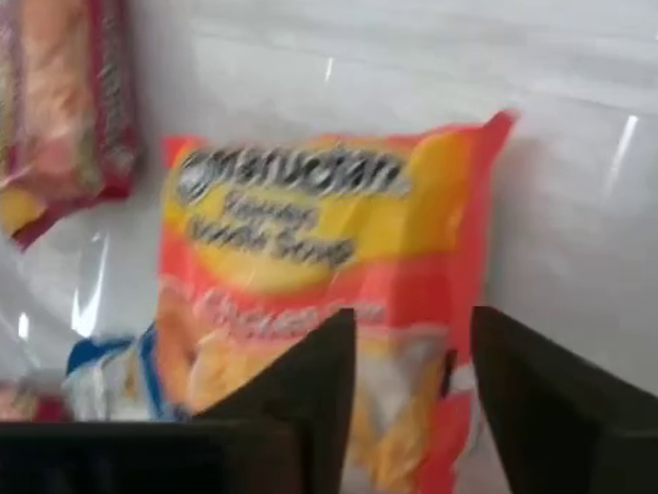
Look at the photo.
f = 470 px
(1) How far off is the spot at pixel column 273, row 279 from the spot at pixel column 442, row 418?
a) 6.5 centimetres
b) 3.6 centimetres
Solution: a
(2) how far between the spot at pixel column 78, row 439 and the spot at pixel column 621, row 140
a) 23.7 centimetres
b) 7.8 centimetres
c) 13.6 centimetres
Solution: c
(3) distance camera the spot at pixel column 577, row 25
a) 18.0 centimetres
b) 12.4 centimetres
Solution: b
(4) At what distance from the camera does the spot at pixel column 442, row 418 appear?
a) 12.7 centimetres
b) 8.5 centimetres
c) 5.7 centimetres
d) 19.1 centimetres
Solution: a
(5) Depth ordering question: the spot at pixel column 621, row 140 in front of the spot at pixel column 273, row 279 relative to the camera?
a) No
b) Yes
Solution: b
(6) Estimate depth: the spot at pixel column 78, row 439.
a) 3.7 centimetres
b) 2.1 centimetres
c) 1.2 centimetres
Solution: a
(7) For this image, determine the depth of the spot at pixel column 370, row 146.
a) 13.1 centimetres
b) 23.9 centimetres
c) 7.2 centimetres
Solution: a
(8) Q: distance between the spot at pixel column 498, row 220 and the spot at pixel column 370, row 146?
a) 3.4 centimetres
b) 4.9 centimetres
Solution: b
